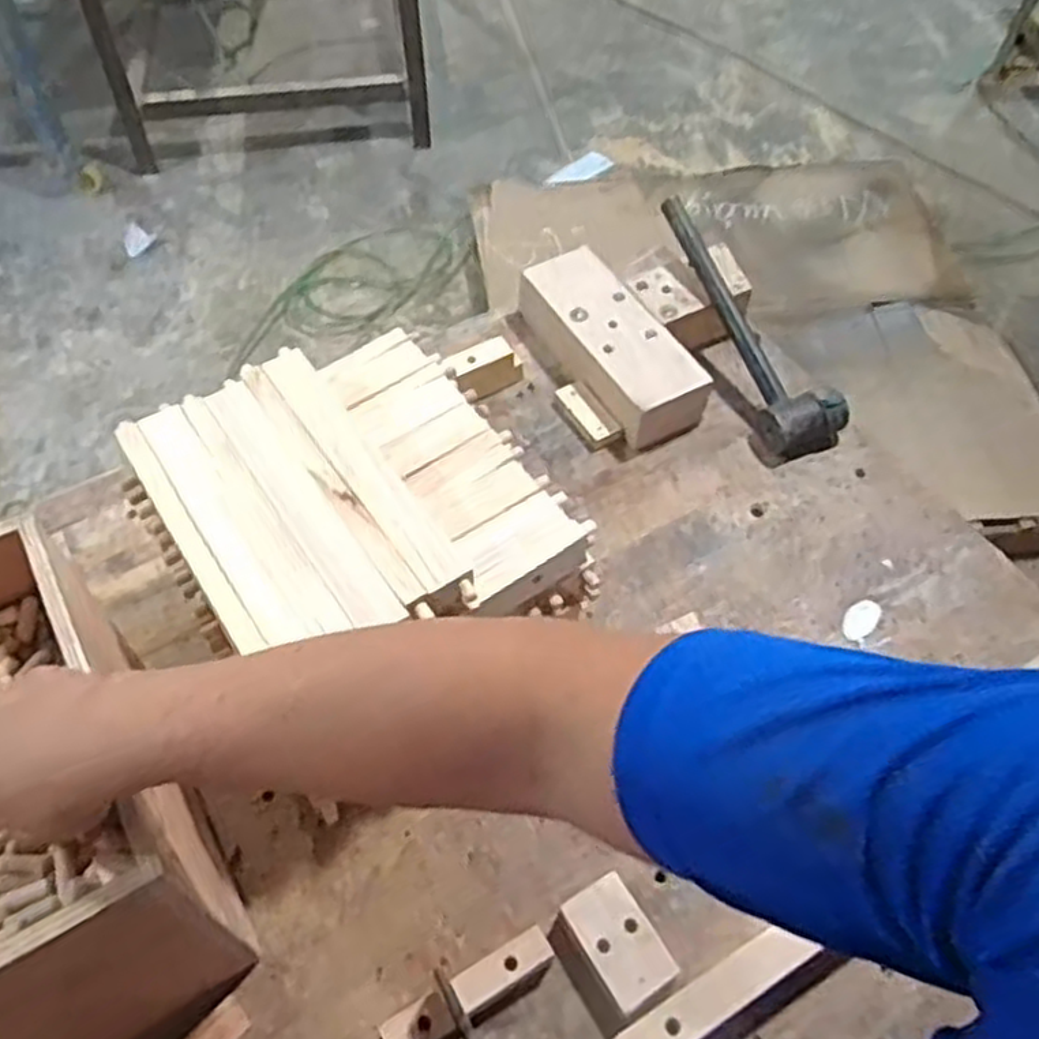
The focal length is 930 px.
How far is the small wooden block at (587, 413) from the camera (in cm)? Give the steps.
Edge pixels: (556, 387), (612, 448)
True size across the view ≈ 8.3 cm
Size in pixels = √((612 − 556)² + (448 − 387)²) = 83 px
Depth = focal length × true size / size in pixels = 930 × 8.3 / 83 = 93.0 cm
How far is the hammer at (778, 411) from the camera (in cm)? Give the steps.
Edge pixels: (678, 197), (785, 464)
True size across the view ≈ 28.9 cm
Size in pixels = √((785 − 678)² + (464 − 197)²) = 288 px
Depth = focal length × true size / size in pixels = 930 × 28.9 / 288 = 93.3 cm
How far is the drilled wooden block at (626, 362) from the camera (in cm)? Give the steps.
Edge pixels: (532, 265), (686, 432)
True size across the view ≈ 23.7 cm
Size in pixels = √((686 − 532)² + (432 − 265)²) = 227 px
Depth = focal length × true size / size in pixels = 930 × 23.7 / 227 = 97.1 cm
